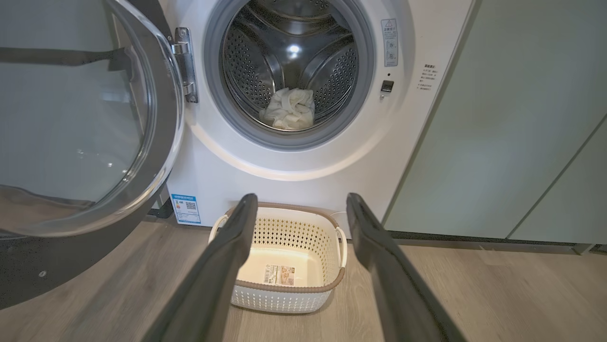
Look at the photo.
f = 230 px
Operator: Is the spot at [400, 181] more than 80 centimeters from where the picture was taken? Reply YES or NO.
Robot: NO
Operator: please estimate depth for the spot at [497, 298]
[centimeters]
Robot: 61
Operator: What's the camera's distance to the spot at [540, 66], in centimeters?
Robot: 42
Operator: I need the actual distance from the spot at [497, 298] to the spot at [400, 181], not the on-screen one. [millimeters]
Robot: 445
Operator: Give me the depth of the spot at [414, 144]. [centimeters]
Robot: 51
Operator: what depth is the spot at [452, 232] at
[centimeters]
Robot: 68
